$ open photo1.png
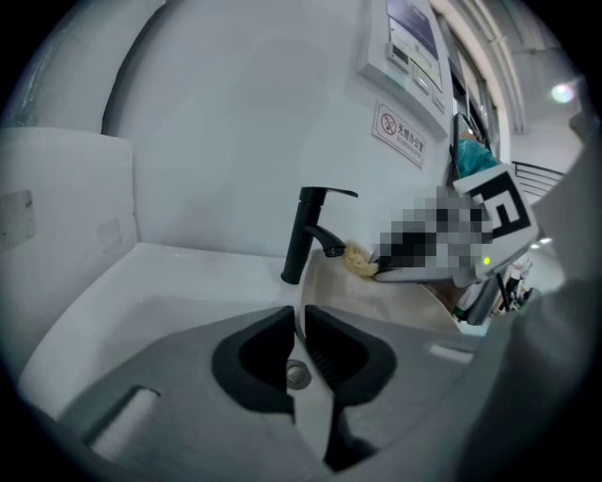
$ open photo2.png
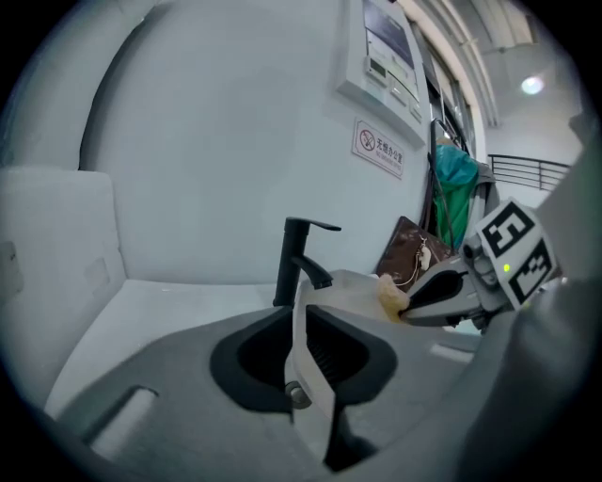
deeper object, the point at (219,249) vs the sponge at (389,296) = The point at (219,249)
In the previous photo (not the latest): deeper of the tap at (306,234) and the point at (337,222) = The point at (337,222)
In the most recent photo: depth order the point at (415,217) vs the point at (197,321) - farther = The point at (415,217)
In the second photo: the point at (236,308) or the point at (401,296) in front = The point at (401,296)
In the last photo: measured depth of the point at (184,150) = 204 mm
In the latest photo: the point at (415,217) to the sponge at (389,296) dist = 501 mm
